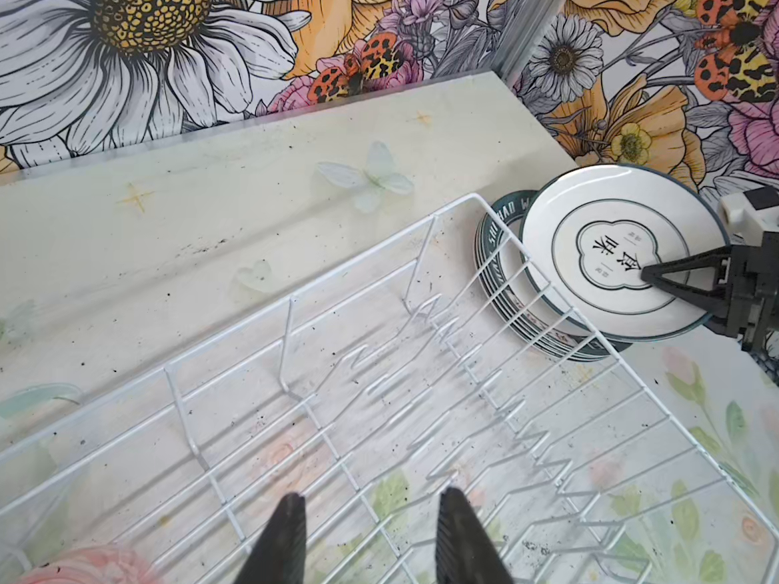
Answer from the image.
Q: What is the Euclidean distance from the gripper fingertips to the dish rack located at (374, 392)?
A) 68.4 centimetres
B) 31.6 centimetres
C) 147.9 centimetres
D) 14.6 centimetres
A: B) 31.6 centimetres
